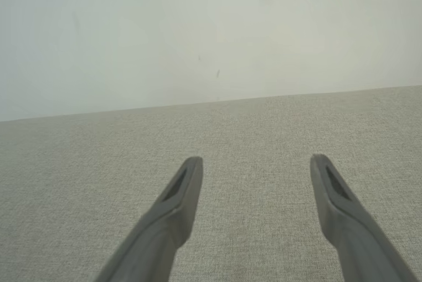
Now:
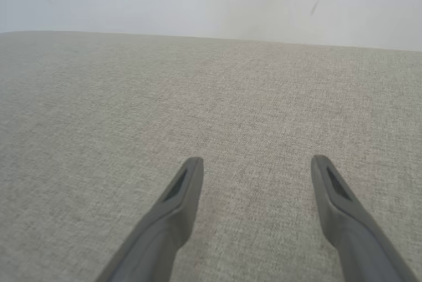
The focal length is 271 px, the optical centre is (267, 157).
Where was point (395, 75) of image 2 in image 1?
[260, 115]
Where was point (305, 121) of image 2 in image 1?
[209, 150]
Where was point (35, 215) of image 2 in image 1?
[70, 224]
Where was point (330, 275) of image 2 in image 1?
[222, 207]
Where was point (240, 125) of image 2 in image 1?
[173, 159]
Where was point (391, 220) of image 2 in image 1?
[248, 182]
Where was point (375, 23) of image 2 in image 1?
[260, 78]
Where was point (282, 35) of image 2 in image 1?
[197, 96]
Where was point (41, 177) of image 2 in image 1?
[65, 208]
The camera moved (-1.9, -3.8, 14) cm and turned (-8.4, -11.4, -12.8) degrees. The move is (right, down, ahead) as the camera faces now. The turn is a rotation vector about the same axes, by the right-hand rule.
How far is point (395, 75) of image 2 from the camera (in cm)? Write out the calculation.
Same point in image 1: (260, 115)
Lens distortion: small
With the camera's turn undone = (260, 115) rotated by (8.4, 11.4, 12.8) degrees = (329, 78)
Shift in x = 329 - 395 = -66 px
Pixels from centre = 329 - 267 = 62 px
Depth = (focal length * move right - pixels from centre * move ahead) / shift = (271 * (-1.9) - 62 * 14) / (-66) = (-514.9 - 868) / (-66) = -1382.9 / (-66) = 21.0 cm
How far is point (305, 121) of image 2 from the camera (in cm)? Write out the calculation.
Same point in image 1: (209, 150)
Lens distortion: small
With the camera's turn undone = (209, 150) rotated by (8.4, 11.4, 12.8) degrees = (270, 104)
Shift in x = 270 - 305 = -35 px
Pixels from centre = 270 - 267 = 3 px
Depth = (focal length * move right - pixels from centre * move ahead) / shift = (271 * (-1.9) - 3 * 14) / (-35) = (-514.9 - 42) / (-35) = -556.9 / (-35) = 15.9 cm
